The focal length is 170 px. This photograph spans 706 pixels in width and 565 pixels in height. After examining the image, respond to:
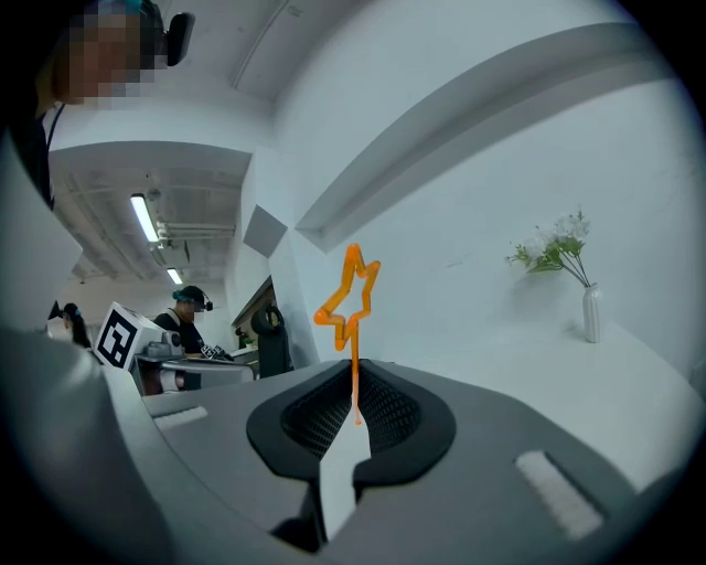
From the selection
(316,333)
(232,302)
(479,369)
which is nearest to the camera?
(479,369)

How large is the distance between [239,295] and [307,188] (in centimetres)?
257.0

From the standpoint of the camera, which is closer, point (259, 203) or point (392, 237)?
point (392, 237)

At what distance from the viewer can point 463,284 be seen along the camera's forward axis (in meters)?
0.457

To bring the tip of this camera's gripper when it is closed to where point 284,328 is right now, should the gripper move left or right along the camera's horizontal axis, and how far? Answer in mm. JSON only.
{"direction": "left", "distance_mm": 290}

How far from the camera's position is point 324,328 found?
760 mm

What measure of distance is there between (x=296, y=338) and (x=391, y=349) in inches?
20.36

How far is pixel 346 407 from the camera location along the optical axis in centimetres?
9.0

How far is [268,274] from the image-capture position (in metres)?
1.302

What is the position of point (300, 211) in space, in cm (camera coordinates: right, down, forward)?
(-26.5, -33.6, 76.7)

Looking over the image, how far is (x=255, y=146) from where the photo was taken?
916 millimetres

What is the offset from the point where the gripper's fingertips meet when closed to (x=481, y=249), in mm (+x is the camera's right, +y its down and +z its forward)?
(375, -139, 306)

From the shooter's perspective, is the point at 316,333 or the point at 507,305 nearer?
the point at 507,305

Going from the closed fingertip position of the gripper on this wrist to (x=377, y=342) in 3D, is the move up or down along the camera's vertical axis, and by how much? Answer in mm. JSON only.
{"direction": "down", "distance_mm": 228}

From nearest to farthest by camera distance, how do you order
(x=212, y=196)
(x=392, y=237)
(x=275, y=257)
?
(x=392, y=237) < (x=275, y=257) < (x=212, y=196)

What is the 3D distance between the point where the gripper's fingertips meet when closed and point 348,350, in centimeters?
75.4

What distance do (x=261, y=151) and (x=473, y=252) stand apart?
1301 mm

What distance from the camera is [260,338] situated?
2.984 ft

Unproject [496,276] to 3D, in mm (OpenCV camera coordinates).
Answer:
(403, -9, 388)

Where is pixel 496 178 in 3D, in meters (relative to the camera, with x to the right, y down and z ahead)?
(0.410, -0.292, 0.348)

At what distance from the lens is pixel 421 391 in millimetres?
61

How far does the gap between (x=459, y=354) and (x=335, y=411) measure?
0.555m

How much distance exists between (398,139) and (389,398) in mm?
669

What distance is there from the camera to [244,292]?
216.4cm

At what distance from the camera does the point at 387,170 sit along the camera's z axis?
0.599 meters

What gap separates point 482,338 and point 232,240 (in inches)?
152.34

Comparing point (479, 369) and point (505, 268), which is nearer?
point (505, 268)
